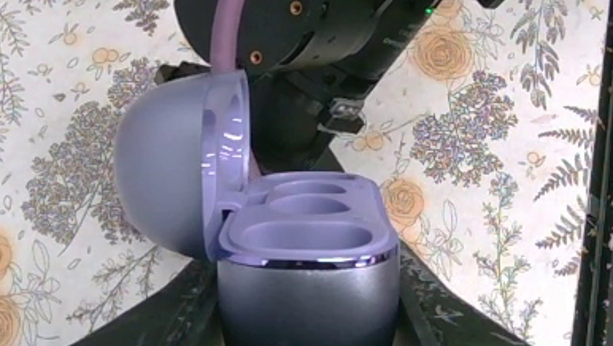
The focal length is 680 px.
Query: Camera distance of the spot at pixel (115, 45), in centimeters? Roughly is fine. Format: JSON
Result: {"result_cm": 45}
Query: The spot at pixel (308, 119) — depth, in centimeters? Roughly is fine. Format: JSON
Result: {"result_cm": 30}
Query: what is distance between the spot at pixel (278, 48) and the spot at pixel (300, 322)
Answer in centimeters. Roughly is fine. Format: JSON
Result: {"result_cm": 14}
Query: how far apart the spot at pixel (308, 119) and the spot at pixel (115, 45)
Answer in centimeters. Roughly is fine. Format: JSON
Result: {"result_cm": 20}
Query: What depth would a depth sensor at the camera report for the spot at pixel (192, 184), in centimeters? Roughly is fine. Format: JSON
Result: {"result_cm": 12}
